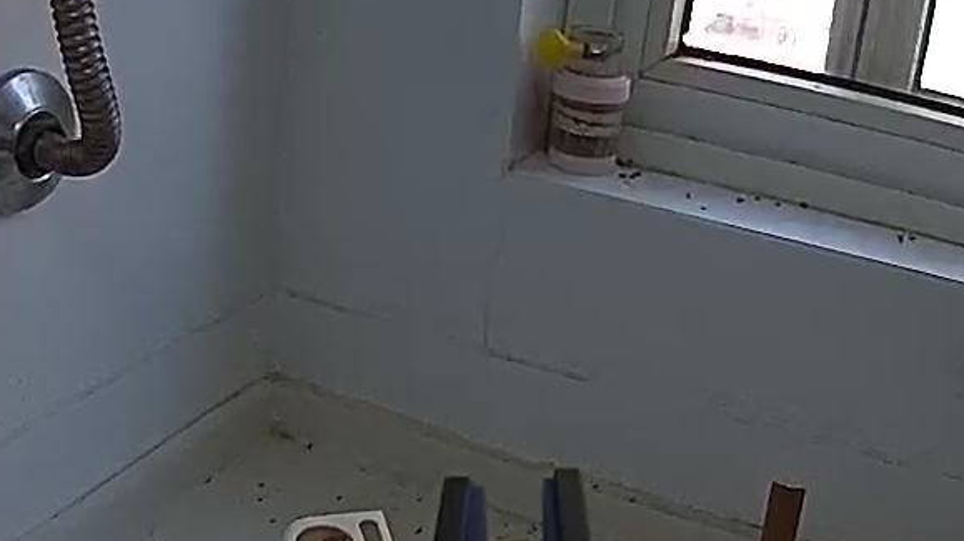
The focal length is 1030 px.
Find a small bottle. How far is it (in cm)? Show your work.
Position in the image: (590, 84)
Edges: (579, 30), (597, 174)
Apparent size = sqrt((597 - 579)^2 + (174 - 30)^2) = 145 px
Actual size ≈ 8.2 cm
Depth = focal length * actual size / apparent size = 1030 * 8.2 / 145 = 58.2 cm
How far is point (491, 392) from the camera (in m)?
0.62
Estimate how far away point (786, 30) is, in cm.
59.8
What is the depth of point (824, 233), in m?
0.54
